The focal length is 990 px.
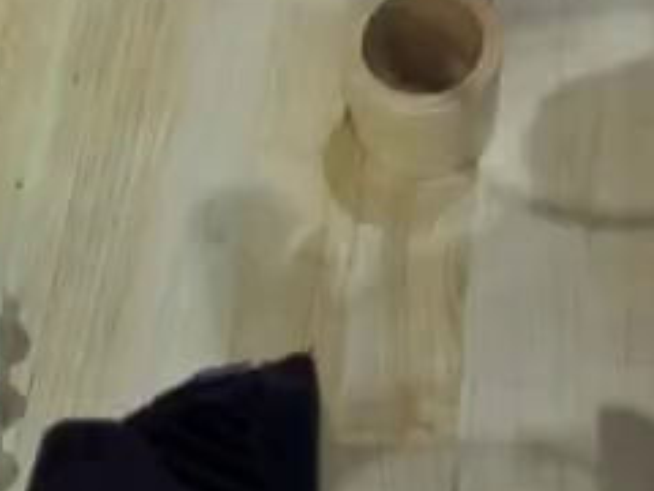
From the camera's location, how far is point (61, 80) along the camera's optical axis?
1.444 ft

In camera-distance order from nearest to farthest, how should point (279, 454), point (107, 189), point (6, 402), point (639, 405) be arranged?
point (279, 454) < point (639, 405) < point (6, 402) < point (107, 189)

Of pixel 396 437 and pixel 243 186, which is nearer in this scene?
pixel 396 437

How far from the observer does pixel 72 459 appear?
0.13 metres

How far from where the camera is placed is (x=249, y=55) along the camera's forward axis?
1.425 ft

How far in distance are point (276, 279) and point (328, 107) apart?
78 mm

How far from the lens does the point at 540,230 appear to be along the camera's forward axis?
0.39m

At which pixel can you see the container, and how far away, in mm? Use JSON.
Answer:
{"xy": [418, 66], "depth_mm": 398}

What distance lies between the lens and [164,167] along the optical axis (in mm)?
420

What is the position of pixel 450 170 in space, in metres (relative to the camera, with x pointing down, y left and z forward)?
(-0.030, -0.050, 0.402)

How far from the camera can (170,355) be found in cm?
39.2

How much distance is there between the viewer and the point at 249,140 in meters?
0.42

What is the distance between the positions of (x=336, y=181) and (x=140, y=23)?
11.8 cm

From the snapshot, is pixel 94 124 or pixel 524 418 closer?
pixel 524 418

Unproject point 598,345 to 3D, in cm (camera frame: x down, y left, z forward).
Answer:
(3.8, -10.3, 37.6)

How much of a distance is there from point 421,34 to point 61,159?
0.529 feet

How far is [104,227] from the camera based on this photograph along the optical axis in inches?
16.29

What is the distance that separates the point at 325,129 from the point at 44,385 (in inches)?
6.11
